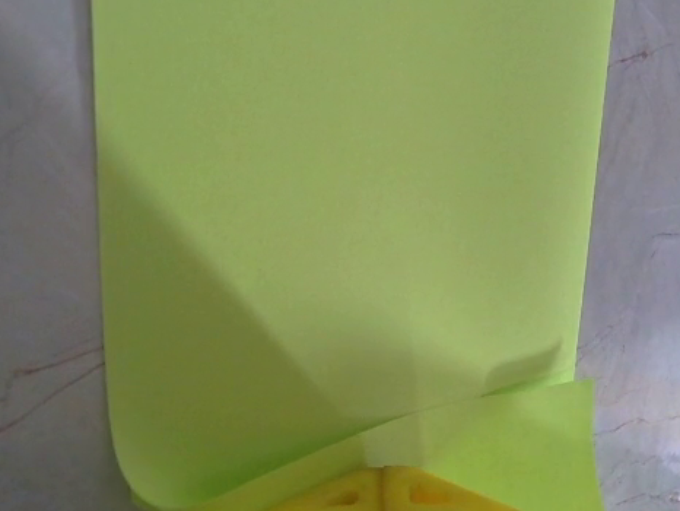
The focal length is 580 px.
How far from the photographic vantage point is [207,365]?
7.2 centimetres

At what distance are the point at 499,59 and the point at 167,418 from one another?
77 millimetres

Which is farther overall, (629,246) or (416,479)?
(629,246)

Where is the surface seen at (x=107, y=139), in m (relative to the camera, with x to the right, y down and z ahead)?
(-0.024, -0.012, 0.063)

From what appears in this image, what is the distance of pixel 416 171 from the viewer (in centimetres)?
8.9

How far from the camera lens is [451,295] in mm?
98

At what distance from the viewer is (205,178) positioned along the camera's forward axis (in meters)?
0.069

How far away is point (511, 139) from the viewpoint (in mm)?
102

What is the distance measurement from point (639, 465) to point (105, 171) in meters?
0.160

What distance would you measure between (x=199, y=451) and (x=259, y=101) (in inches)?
1.76

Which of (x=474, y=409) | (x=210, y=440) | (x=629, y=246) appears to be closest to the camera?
(x=210, y=440)

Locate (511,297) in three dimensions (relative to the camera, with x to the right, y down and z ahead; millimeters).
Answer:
(33, 8, 108)

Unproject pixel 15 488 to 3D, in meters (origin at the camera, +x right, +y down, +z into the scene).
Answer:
(-0.034, 0.025, 0.061)

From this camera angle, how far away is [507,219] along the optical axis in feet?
0.341

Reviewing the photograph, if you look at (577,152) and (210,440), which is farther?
(577,152)

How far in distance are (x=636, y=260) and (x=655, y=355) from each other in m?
0.033

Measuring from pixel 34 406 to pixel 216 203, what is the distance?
0.030 m

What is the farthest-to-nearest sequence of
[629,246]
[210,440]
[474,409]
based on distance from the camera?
[629,246]
[474,409]
[210,440]

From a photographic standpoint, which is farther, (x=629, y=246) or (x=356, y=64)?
(x=629, y=246)

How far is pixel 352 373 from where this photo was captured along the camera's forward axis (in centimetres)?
8.6

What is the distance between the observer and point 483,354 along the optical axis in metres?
0.105

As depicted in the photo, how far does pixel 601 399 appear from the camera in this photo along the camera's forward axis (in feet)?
0.445

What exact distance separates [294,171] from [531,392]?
6.9 cm
